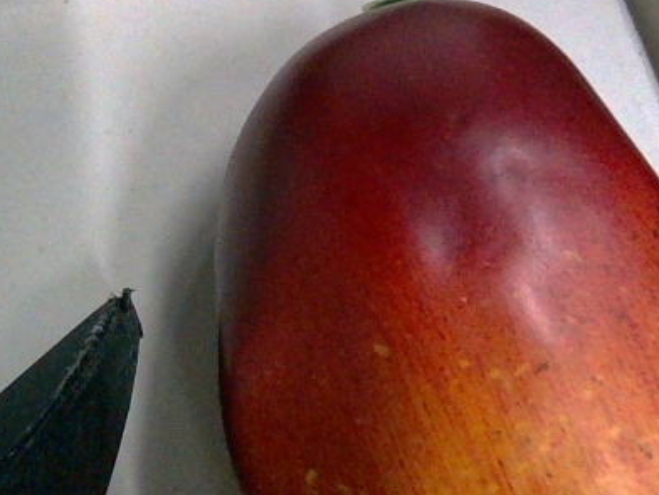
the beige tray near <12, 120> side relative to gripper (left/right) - left
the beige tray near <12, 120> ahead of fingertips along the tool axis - 1.4 in
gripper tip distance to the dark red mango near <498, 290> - 1.4 in
